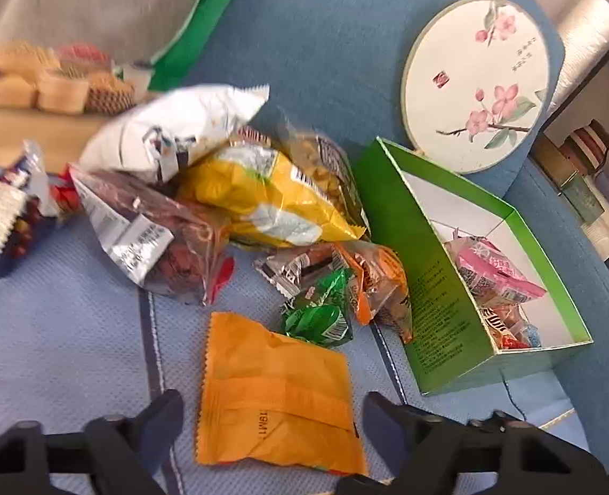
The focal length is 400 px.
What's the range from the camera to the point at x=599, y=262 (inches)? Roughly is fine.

16 inches from the camera.

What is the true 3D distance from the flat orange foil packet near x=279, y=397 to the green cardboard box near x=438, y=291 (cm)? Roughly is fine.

Somewhere around 15 centimeters.

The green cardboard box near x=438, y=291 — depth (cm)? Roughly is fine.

Around 26 centimeters.

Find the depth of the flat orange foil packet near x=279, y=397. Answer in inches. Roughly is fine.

6 inches.

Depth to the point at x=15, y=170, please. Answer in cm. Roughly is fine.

Roughly 14 centimeters from the viewpoint.

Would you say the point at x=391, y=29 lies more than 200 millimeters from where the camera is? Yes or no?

yes

